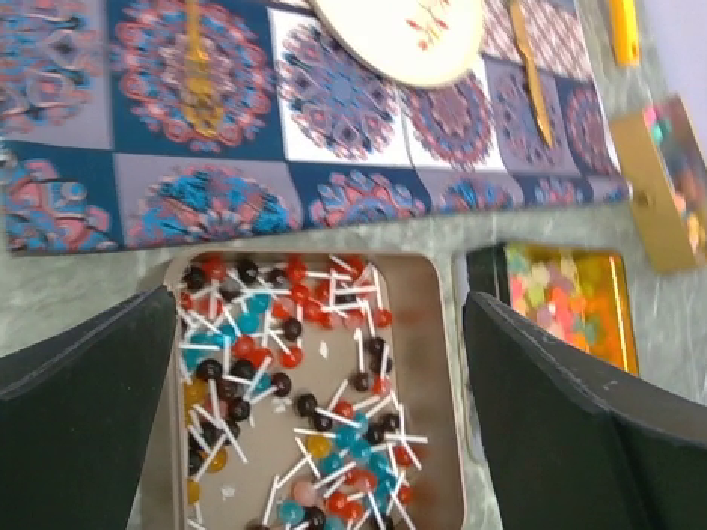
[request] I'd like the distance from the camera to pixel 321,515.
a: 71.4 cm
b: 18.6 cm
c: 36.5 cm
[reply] c
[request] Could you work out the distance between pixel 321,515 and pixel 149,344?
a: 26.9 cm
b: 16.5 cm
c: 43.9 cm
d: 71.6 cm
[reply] a
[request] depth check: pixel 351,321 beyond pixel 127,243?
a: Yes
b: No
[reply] a
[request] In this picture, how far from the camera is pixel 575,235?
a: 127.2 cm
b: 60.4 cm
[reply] b
